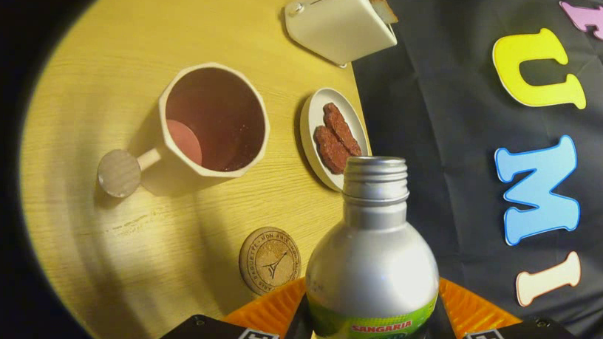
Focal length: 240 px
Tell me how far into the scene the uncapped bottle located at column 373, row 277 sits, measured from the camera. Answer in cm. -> ~8 centimeters.
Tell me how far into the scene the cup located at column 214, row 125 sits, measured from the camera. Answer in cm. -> ~20 centimeters.
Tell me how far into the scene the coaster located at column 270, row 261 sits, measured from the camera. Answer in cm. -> ~26 centimeters.
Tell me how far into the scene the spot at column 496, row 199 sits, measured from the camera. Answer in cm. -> ~50 centimeters.
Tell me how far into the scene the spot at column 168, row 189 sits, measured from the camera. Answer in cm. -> ~18 centimeters.
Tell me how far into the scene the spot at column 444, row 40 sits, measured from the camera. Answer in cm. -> ~55 centimeters.
